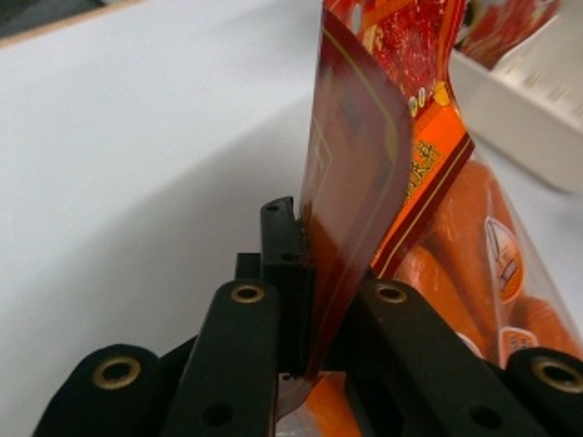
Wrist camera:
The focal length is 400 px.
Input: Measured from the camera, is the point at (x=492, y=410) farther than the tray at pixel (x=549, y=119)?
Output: no
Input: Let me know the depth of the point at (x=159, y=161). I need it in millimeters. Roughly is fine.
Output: Roughly 241 millimeters.
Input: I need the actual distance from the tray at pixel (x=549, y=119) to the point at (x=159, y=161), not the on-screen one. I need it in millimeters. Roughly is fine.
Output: Straight line: 262 millimeters.
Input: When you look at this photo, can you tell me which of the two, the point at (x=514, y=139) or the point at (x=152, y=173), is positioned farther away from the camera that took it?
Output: The point at (x=514, y=139).
